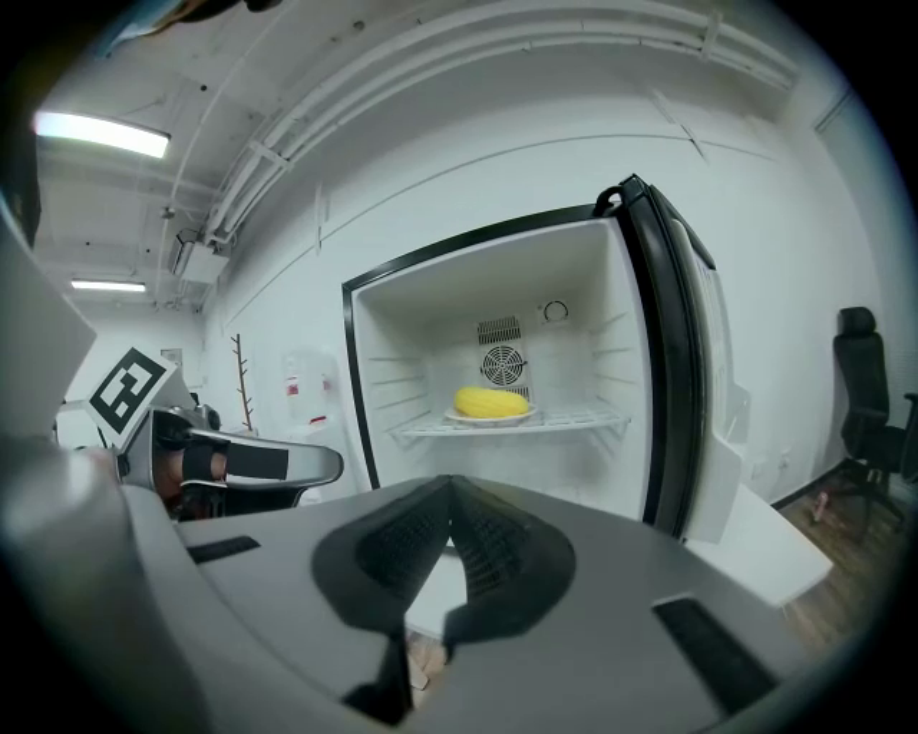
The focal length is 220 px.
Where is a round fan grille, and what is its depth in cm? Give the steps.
Position in the image: (502, 366)
Endpoints: (482, 365), (522, 365)
Apparent size = 522 − 482 = 40 px
Actual size ≈ 8.4 cm
Distance from the camera = focal length × actual size / apparent size = 220 × 8.4 / 40 = 46.2 cm
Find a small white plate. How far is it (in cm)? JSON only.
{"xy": [518, 419], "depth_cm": 28.0}
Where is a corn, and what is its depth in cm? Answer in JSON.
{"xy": [474, 402], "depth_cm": 33.8}
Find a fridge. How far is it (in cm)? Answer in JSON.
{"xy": [591, 311], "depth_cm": 32.3}
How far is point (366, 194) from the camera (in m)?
1.170
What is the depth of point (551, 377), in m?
0.413
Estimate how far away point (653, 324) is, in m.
0.174
